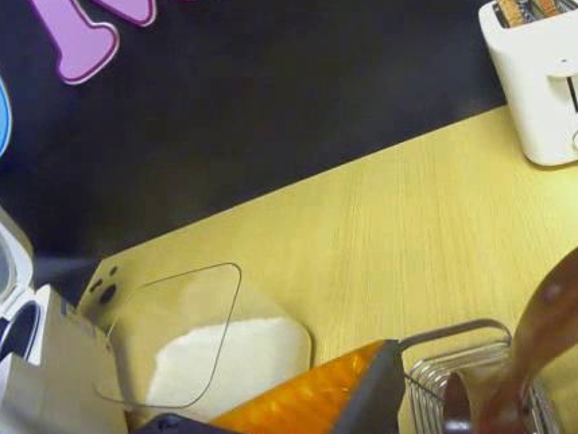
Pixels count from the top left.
- What's the z-distance of the surface at (228, 293) from the camera?
- ~16.6 inches.
- What's the z-distance of the pale wood desk at (464, 220) from the camera?
- ~16.3 inches.
- What's the z-distance of the surface at (441, 0) from the camera?
- ~17.1 inches.
- What's the z-distance of the surface at (321, 336) from the camera?
- ~16.5 inches.
- What's the z-distance of the surface at (427, 247) from the camera?
- ~16.5 inches.
- What's the z-distance of the surface at (303, 43) from the camera?
- ~19.4 inches.
- How far away from the viewer does the surface at (144, 194) sit?
- ~28.4 inches.
